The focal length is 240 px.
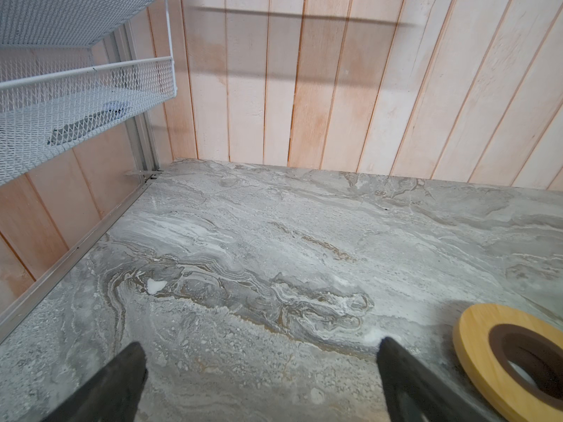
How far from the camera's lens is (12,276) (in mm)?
246

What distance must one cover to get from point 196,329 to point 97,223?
0.949 feet

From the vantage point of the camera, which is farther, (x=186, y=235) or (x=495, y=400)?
(x=186, y=235)

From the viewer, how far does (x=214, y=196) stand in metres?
0.382

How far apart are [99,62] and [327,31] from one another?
1.113 ft

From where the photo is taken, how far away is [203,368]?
18.4cm

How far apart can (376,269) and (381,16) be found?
0.347 m

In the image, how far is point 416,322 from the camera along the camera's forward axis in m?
0.241

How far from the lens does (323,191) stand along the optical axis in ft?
1.383

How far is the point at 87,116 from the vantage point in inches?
8.60

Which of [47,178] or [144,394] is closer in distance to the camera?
[144,394]

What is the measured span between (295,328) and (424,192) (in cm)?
35.9

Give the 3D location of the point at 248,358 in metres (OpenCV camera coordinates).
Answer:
(-0.028, 0.116, 0.194)

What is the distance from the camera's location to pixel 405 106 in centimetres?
43.3

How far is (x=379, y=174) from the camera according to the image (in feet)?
1.614

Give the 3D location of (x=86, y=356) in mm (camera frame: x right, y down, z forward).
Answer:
(-162, 113, 179)

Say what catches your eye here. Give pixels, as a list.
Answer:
- white mesh rack [39, 91]
- wooden ring [470, 339]

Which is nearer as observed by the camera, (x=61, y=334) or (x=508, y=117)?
(x=61, y=334)
